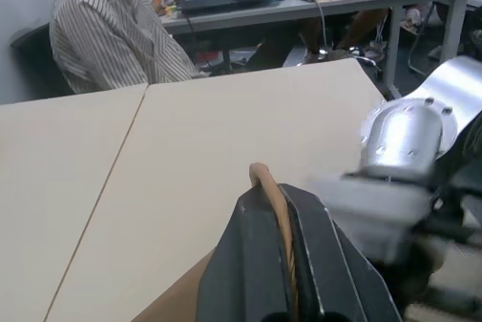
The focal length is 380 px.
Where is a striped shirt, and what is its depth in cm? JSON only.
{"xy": [111, 42], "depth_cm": 87.8}
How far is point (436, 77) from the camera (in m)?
0.249
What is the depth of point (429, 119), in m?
0.223
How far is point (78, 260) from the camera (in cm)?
37.7
